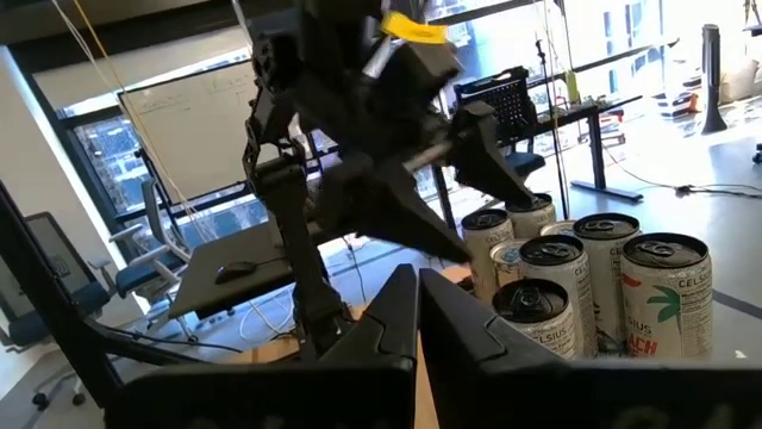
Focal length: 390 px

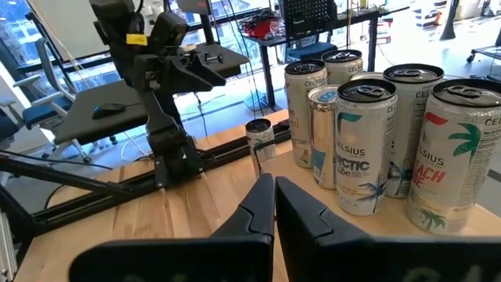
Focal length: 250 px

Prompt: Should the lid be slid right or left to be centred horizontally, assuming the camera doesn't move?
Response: left

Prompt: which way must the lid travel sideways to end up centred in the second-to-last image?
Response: left

